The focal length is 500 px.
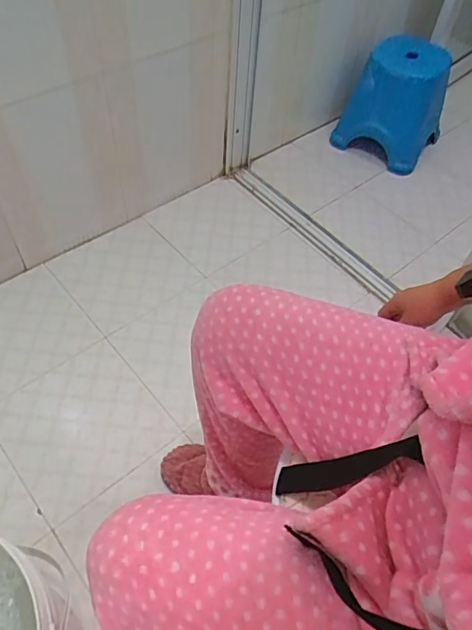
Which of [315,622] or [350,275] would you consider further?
[350,275]

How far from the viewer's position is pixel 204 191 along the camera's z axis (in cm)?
151.2

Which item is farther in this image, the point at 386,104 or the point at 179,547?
the point at 386,104

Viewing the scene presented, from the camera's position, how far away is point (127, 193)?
1449mm

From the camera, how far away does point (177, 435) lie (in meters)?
1.030

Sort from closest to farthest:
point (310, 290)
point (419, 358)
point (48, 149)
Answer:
1. point (419, 358)
2. point (48, 149)
3. point (310, 290)

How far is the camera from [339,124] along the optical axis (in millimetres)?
1646

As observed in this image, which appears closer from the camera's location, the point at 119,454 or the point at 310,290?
the point at 119,454

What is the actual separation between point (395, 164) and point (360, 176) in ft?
0.404

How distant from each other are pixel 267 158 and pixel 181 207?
0.363 m

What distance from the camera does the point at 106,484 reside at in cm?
96.6

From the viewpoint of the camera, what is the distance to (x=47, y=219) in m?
1.277

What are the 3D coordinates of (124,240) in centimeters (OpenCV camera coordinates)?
(-30.5, -20.5, 136.0)

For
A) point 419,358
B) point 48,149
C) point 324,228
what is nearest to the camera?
point 419,358

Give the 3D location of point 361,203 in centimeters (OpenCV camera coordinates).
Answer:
(38.5, -34.3, 152.2)

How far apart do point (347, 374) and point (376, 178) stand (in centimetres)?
121.4

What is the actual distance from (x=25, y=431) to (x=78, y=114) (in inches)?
28.59

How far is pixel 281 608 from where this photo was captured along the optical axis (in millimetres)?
380

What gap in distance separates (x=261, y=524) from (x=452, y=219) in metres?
1.314

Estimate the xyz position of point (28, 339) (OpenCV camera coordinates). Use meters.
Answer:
(-0.481, 0.056, 1.152)

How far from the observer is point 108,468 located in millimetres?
984

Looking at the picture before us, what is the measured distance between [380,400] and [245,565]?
0.698ft

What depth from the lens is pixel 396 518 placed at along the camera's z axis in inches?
15.50
